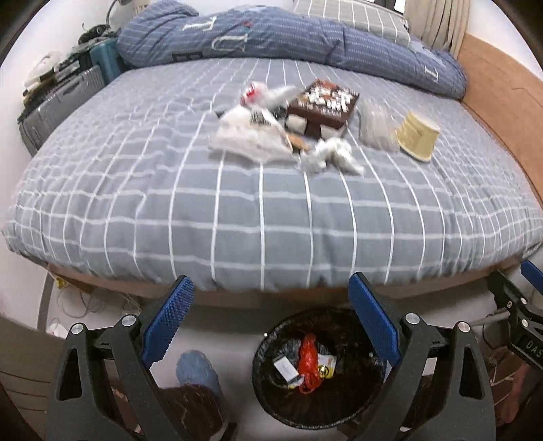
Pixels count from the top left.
- Report the point-to-point distance between the spot at (376,109) and the spot at (343,68). Report lengths in cm.
- about 58.8 centimeters
- Could you check if the spot at (376,109) is closer to the camera than 59 centimeters?
- yes
- Ranking the spot at (298,187) and the spot at (245,313) by distance from the camera, which comes out farther?
- the spot at (245,313)
- Order the spot at (127,262) and the spot at (223,314) by distance to the camera: which is closest?
- the spot at (127,262)
